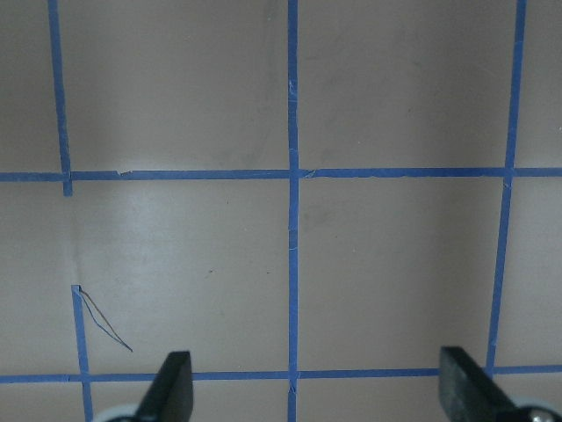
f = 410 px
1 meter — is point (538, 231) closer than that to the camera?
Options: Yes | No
Yes
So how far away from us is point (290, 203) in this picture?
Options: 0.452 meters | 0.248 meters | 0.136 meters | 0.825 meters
0.452 meters
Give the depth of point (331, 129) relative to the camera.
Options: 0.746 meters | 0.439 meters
0.439 meters
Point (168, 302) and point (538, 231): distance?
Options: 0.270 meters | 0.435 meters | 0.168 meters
0.435 meters
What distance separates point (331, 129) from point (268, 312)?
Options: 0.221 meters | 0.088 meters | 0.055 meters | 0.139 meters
0.221 meters
